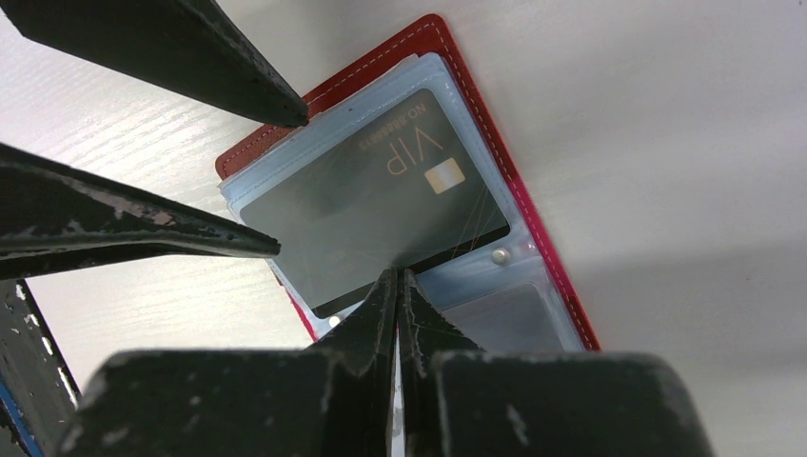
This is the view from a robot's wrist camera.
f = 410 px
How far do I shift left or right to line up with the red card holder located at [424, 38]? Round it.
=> 1 cm right
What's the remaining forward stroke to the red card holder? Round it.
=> 5 cm
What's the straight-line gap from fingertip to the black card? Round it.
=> 3 cm
